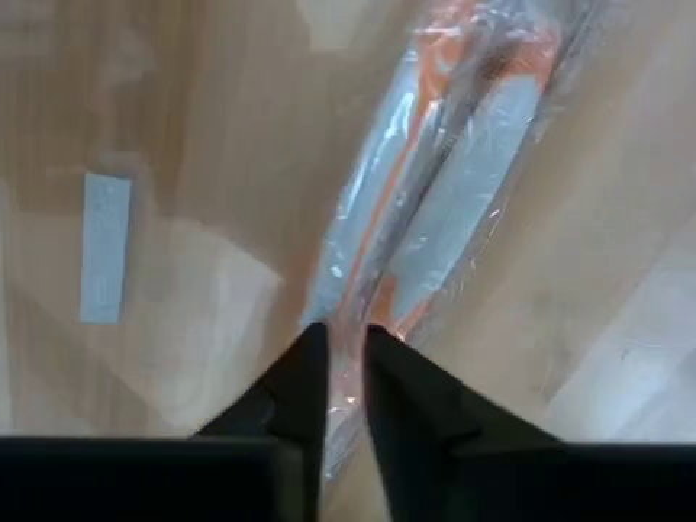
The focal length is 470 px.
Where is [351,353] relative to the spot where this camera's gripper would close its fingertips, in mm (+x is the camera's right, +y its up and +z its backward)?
(1, -7, -22)

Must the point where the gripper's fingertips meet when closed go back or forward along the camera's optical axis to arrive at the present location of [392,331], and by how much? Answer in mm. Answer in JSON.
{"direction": "forward", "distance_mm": 25}

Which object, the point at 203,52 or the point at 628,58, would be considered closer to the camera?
the point at 203,52

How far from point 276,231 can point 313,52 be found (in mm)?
39

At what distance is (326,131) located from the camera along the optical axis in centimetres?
9.9

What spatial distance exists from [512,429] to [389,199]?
0.06 metres

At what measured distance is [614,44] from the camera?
10.7 centimetres

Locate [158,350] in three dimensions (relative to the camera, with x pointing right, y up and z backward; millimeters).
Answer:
(-50, -24, -120)

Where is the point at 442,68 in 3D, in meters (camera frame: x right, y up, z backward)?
(0.019, 0.040, -0.099)

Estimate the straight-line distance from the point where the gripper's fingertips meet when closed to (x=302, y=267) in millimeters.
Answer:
22

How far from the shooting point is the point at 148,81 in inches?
3.37

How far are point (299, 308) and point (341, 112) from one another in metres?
0.05

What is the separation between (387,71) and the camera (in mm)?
96

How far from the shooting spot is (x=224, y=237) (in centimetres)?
10.7

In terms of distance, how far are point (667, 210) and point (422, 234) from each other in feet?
0.23

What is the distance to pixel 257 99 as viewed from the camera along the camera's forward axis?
9.2 centimetres

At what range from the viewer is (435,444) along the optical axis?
64 millimetres

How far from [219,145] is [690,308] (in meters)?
0.16

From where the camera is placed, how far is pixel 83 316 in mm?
109

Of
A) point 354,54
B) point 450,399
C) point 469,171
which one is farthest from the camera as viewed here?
point 469,171

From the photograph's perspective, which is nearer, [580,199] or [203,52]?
[203,52]

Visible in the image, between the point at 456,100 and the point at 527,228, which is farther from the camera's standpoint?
the point at 527,228

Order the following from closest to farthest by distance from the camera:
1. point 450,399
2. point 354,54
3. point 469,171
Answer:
point 450,399, point 354,54, point 469,171

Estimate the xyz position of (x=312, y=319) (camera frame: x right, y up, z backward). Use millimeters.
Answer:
(-10, -16, -124)

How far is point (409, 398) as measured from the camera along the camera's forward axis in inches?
2.87

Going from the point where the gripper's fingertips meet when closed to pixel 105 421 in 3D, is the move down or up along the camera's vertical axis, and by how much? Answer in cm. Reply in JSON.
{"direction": "down", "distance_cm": 2.7}
